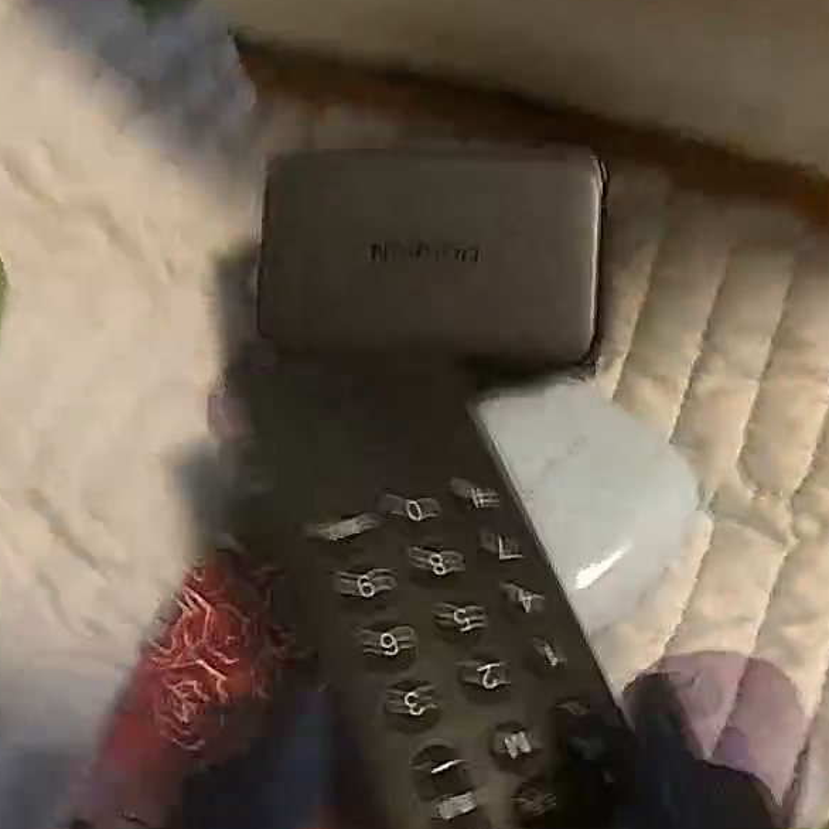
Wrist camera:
Which way in the image would the black remote need to slide to cover the red-pink card @ x=210, y=659, left or right?
a: left
b: right

a: left

Swinging the camera right or left would put the white case @ x=593, y=488 closer to the centre of view. Which is it?
a: left
b: right

b: right

To drag a cursor across this photo from the red-pink card @ x=210, y=659 to the grey charger block @ x=429, y=263, which way would you move the mouse, left or right?
a: left
b: right

b: right

Turned upside down by a half turn, would the image show the white case @ x=593, y=488 in its right half?
a: no
b: yes

a: no

